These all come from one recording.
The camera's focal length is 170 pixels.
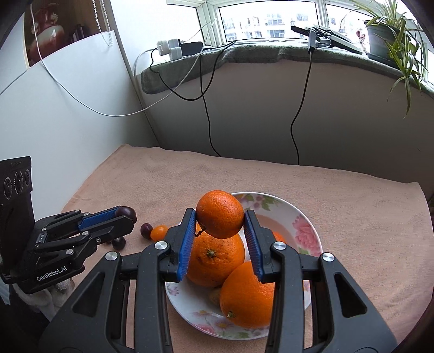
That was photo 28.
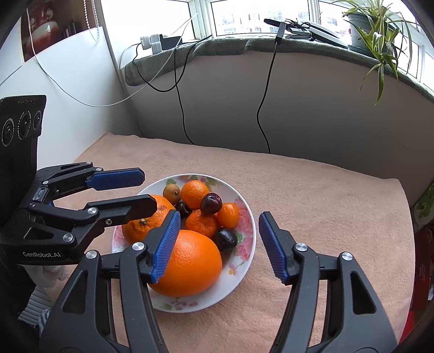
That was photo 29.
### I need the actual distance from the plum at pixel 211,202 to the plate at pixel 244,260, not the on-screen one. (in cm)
6.6 cm

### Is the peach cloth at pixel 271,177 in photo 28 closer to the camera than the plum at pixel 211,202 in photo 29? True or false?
False

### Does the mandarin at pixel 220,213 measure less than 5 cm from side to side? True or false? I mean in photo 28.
True

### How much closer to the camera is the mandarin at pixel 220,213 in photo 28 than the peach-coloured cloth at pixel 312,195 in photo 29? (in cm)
10.2 cm

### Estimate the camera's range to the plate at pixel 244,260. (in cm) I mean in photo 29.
14.3 cm

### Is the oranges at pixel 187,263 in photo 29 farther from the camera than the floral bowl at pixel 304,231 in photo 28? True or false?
False

